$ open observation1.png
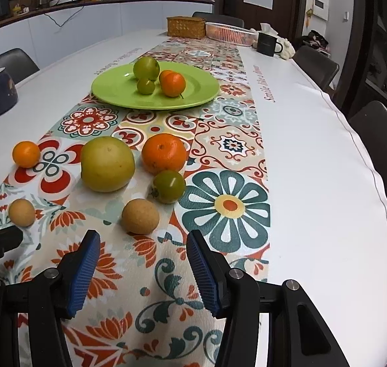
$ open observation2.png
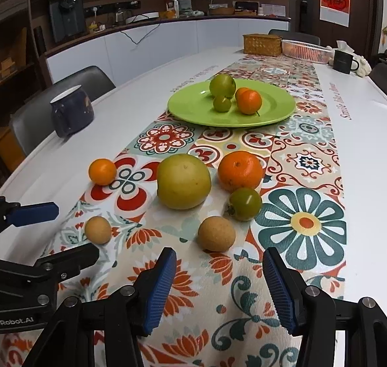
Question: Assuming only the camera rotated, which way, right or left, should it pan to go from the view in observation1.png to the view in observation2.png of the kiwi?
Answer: Left.

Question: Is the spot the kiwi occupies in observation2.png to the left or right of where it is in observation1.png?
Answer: Right.

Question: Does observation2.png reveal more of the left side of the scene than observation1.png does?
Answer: Yes.

